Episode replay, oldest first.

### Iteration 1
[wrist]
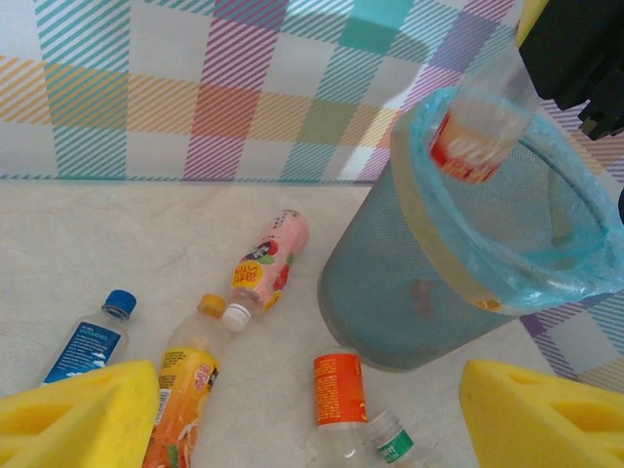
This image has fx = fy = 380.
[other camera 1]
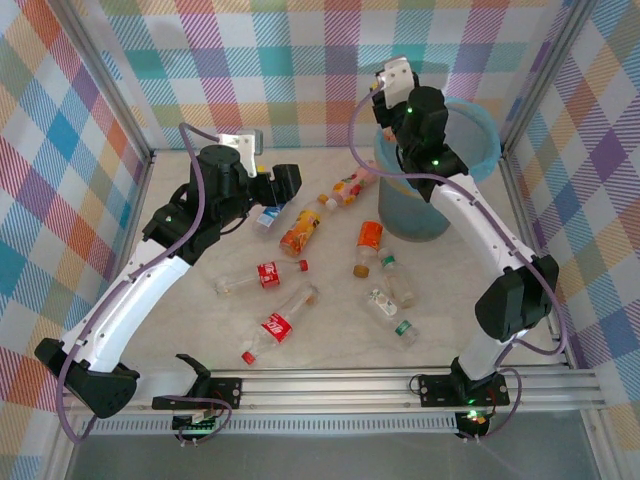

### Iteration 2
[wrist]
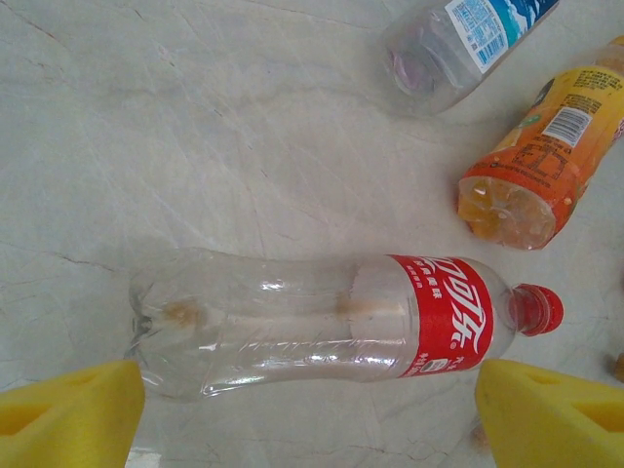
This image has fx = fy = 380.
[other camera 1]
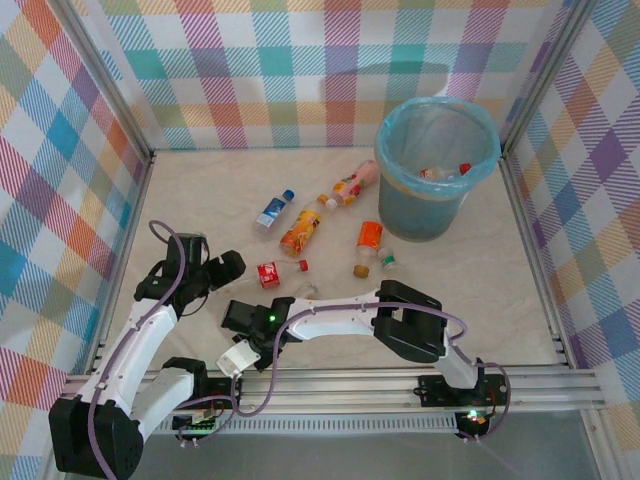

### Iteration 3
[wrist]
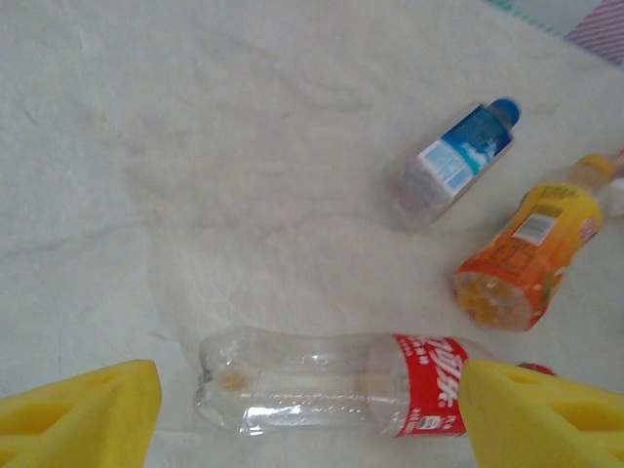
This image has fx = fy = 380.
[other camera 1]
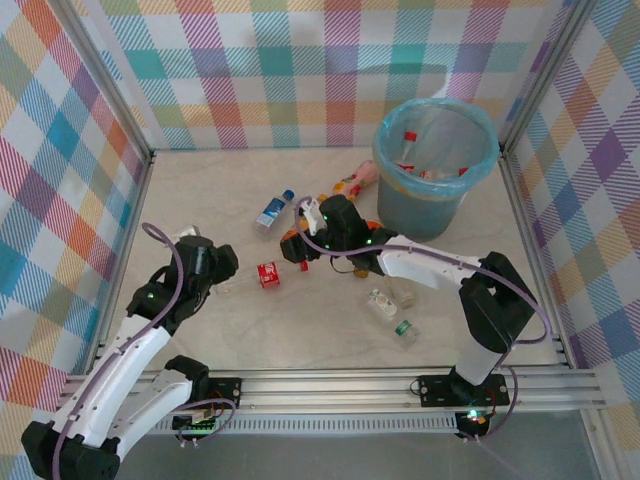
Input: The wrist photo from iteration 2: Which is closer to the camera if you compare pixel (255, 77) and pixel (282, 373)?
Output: pixel (282, 373)
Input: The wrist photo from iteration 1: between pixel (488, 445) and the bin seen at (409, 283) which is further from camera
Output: the bin seen at (409, 283)
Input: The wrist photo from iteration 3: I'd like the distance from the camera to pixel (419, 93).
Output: about 38.5 centimetres
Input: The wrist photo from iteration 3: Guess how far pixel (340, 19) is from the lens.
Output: about 39.4 centimetres
